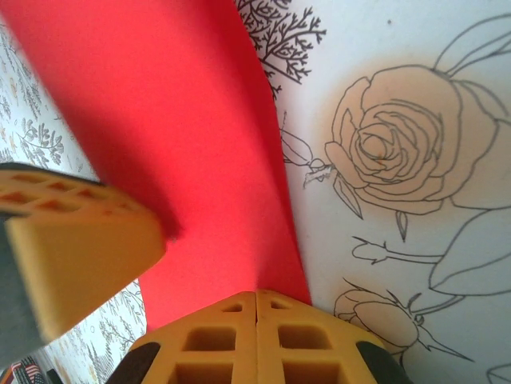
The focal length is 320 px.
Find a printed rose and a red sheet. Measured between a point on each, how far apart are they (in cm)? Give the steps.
Printed rose: pixel (412, 130), depth: about 5.4 cm
Red sheet: pixel (156, 84), depth: about 9.6 cm
Difference across the image: about 6.1 cm
Depth difference = 9.6 - 5.4 = 4.2 cm
Total distance = sqrt(difference across the image^2 + depth difference^2) = sqrt(6.1^2 + 4.2^2) = 7.4 cm
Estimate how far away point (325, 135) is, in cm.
6.6
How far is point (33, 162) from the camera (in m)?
0.238
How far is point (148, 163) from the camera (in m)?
0.111
